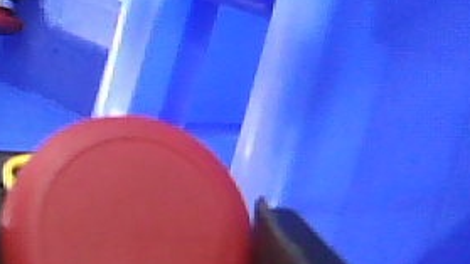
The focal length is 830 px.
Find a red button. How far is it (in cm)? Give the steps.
Pixel: (127, 246)
Edge pixels: (2, 248), (250, 248)
Apparent span = 250 - 2 = 248 px
Real span: about 3.2 cm
Depth = focal length * real span / apparent span = 830 * 3.2 / 248 = 10.7 cm
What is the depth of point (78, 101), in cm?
48.4
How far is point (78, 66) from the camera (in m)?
0.488
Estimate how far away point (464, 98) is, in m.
0.241
